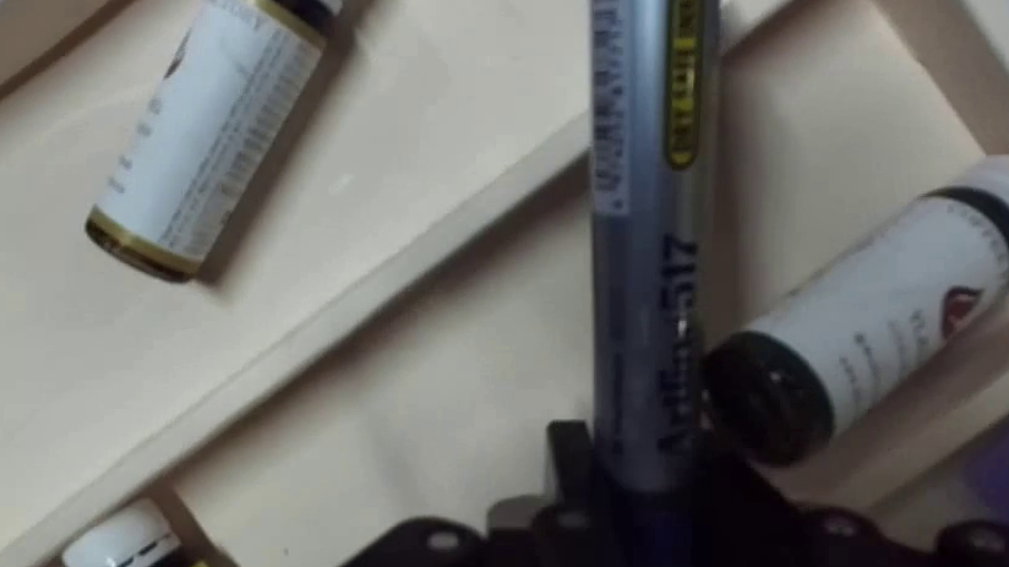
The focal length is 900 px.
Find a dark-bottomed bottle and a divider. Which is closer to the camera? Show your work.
Dark-bottomed bottle: pixel (887, 305), depth ≈ 15.2 cm
Divider: pixel (293, 355), depth ≈ 19.3 cm
Comparison: 15.2 < 19.3
Closer to the camera: dark-bottomed bottle
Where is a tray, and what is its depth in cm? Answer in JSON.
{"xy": [22, 380], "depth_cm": 20.6}
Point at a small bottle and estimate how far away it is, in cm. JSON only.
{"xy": [213, 121], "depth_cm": 17.9}
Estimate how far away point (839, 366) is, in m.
0.147
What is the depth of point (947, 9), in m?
0.173
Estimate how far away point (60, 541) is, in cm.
19.8
